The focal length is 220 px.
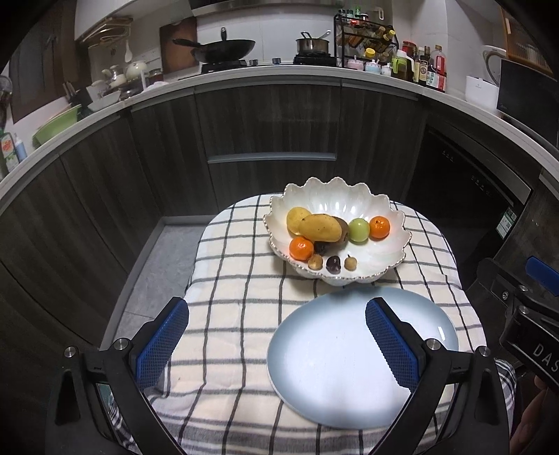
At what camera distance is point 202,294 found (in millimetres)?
364

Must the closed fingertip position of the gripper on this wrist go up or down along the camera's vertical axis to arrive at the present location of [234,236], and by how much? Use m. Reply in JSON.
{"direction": "up", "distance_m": 0.037}

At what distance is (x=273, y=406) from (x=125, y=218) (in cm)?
101.3

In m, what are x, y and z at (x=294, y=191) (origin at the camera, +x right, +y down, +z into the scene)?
(0.039, -0.106, 0.483)

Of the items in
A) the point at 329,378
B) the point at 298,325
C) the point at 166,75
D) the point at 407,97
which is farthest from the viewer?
the point at 166,75

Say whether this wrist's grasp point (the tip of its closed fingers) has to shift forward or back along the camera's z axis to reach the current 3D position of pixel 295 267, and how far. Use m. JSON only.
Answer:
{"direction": "forward", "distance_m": 0.198}

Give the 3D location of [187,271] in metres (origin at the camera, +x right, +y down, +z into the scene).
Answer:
(-0.457, 0.168, 1.020)

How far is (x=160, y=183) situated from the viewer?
1.02 meters

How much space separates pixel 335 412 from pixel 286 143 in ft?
3.04

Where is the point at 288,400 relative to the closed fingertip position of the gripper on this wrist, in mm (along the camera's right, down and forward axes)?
(14, 170, 84)

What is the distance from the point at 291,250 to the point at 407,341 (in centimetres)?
32.3

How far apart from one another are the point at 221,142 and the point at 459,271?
1.11 meters

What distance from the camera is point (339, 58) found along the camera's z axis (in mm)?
830

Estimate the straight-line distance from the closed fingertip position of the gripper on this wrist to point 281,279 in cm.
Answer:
25.9

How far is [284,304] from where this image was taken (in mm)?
348

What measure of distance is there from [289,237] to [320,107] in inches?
24.67

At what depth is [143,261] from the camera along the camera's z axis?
1.01 metres

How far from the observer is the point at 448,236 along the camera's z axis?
25.32 inches

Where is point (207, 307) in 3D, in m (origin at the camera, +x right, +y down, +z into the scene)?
(-0.121, 0.120, 0.345)

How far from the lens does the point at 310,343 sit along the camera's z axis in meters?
0.29

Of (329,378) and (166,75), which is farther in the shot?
(166,75)

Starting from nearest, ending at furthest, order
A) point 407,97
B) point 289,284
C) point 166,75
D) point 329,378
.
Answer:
1. point 329,378
2. point 289,284
3. point 407,97
4. point 166,75

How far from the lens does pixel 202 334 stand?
1.009 feet

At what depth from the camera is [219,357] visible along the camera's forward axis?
0.28 meters

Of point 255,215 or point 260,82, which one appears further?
point 260,82

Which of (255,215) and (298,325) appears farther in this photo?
(255,215)

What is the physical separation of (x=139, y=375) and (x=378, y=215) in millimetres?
494
